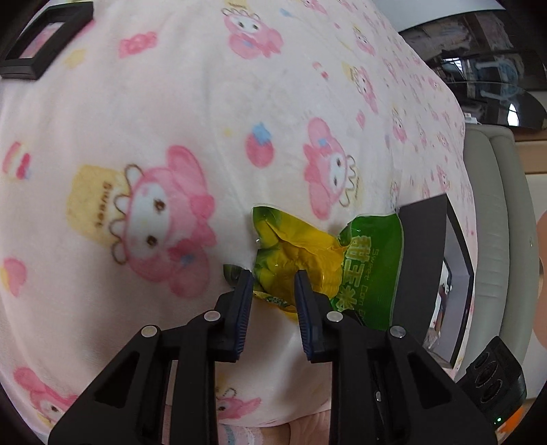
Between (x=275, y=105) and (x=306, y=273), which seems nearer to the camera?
(x=306, y=273)

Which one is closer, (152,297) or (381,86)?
(152,297)

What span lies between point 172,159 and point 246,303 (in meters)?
0.085

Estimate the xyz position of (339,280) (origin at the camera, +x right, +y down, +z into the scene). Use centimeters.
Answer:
(4.2, 3.6, 12.5)

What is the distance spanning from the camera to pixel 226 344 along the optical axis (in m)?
0.065

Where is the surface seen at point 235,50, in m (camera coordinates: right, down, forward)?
(-0.029, -0.138, 0.123)

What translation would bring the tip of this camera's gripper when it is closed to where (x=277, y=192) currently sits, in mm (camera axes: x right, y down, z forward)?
(4, -56, 14)

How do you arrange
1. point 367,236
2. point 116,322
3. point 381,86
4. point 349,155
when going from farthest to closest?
point 381,86 > point 349,155 > point 367,236 > point 116,322

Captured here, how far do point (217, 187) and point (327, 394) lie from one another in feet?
0.921

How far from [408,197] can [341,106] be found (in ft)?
0.799

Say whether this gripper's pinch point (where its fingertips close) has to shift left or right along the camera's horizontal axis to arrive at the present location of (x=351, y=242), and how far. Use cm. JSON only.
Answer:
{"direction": "right", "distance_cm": 5.4}

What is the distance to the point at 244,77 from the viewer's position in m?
0.129

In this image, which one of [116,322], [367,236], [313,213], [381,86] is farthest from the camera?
[381,86]

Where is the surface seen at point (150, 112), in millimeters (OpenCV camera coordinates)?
(-70, -63, 93)

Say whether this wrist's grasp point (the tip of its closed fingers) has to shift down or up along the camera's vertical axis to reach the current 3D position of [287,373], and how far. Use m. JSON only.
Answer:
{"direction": "down", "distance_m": 0.098}

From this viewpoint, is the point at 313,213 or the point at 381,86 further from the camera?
the point at 381,86

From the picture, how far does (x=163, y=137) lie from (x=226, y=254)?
78 mm

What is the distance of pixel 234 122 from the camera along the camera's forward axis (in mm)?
125

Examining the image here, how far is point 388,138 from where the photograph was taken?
28.5 centimetres

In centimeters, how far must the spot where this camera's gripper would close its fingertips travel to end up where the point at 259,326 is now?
3.9

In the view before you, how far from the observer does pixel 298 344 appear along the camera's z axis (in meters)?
0.157

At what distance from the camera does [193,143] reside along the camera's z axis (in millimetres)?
110

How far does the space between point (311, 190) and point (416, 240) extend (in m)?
0.204

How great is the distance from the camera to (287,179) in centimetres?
15.0

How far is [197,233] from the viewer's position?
11.3 centimetres

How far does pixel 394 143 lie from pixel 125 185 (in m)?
0.379

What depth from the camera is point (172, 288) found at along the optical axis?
0.103 metres
